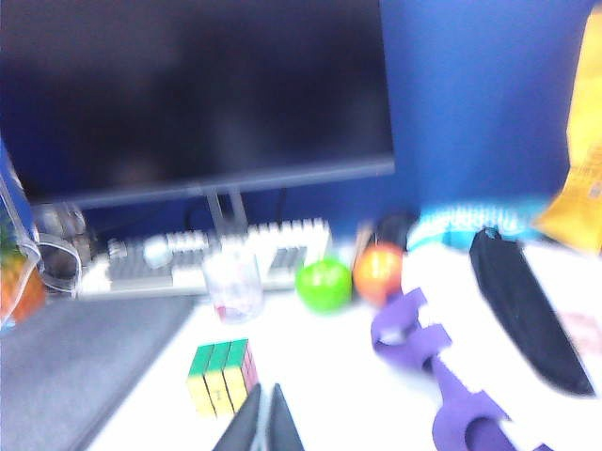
(1) Is the cube inside 50 cm of the manipulator's finger tips? Write 1 for yes and 0 for no.
Solution: 1
